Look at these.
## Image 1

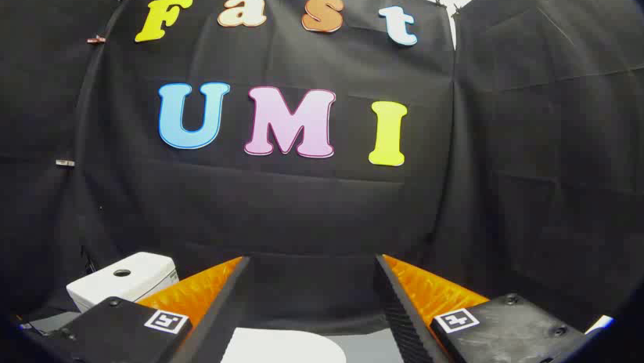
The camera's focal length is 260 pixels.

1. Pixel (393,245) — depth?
109.9cm
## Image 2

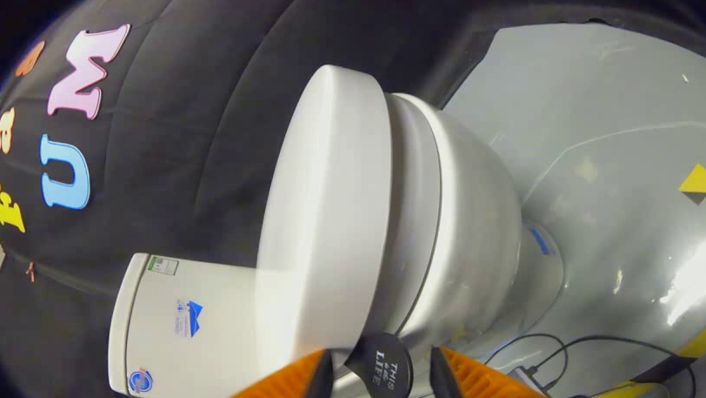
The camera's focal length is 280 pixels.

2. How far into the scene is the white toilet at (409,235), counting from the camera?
14.7cm
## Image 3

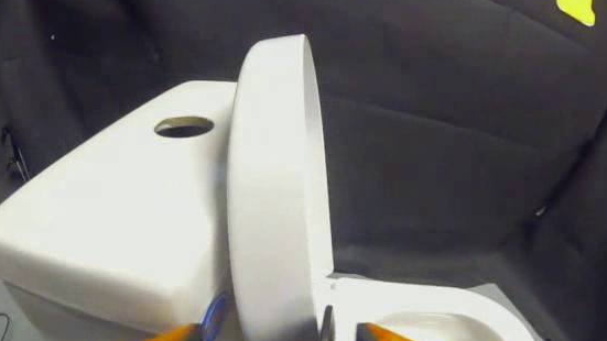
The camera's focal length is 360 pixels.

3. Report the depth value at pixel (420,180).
93.1cm
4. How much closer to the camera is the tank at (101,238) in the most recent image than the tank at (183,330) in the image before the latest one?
22.2cm
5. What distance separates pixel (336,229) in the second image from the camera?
13.4cm
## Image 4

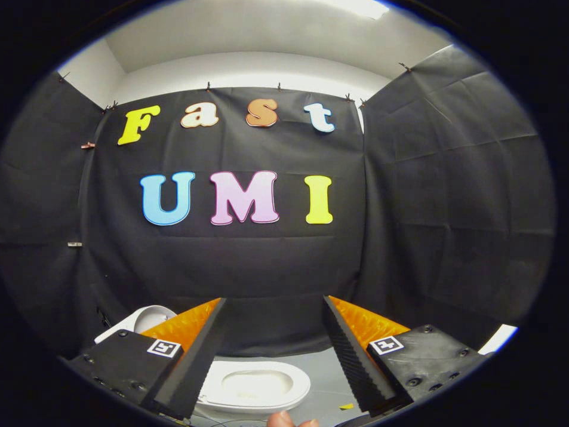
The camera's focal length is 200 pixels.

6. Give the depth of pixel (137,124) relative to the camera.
88.0cm
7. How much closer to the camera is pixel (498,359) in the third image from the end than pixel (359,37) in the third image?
31.6cm
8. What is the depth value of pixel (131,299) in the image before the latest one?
13.6cm
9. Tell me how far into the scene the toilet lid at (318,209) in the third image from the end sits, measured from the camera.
13.6cm
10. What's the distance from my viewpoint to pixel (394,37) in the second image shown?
68.0cm
